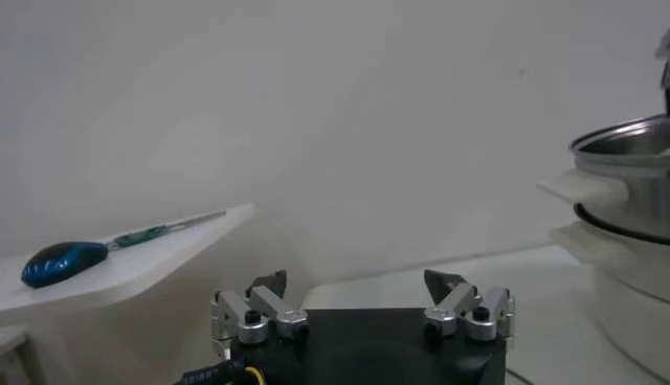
Prompt: Can you tell how far pixel (x=210, y=225) is from the camera? (Unit: inches) Format: JSON
Response: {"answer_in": 20.4}

Prompt: distance camera pixel (x=469, y=227)
(Unit: inches) Format: JSON
Response: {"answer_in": 25.8}

Prompt: Does pixel (x=611, y=46) fall at a range of less than 12 inches from the camera? Format: JSON
Response: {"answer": false}

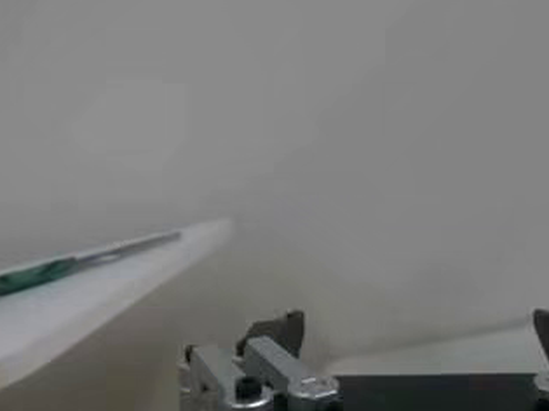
Prompt: Can you tell how far pixel (x=323, y=229) is from the camera? (Unit: inches) Format: JSON
Response: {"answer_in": 26.7}

Prompt: distance camera pixel (x=203, y=67)
(Unit: inches) Format: JSON
Response: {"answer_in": 26.5}

Prompt: Does pixel (x=373, y=263) fall at a range of less than 50 inches from the camera? Format: JSON
Response: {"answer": true}

